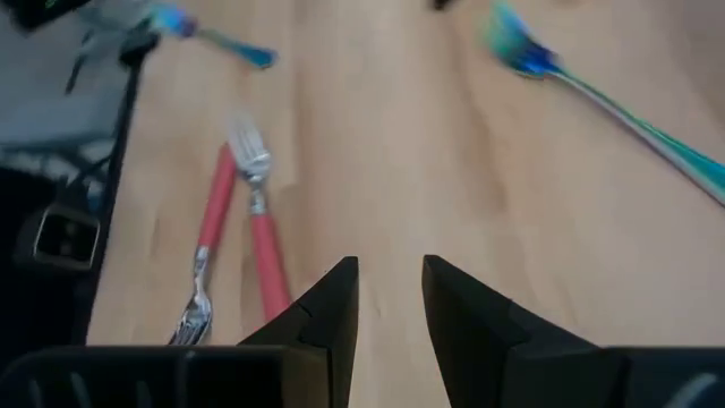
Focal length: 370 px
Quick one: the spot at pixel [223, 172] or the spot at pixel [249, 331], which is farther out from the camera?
The spot at pixel [223, 172].
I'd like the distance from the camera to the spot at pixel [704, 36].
Approximately 21.0 centimetres.
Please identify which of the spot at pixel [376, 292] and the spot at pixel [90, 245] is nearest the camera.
The spot at pixel [376, 292].
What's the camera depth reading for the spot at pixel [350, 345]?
Approximately 8.1 centimetres.
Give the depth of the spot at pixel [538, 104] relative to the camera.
Approximately 23.0 centimetres.
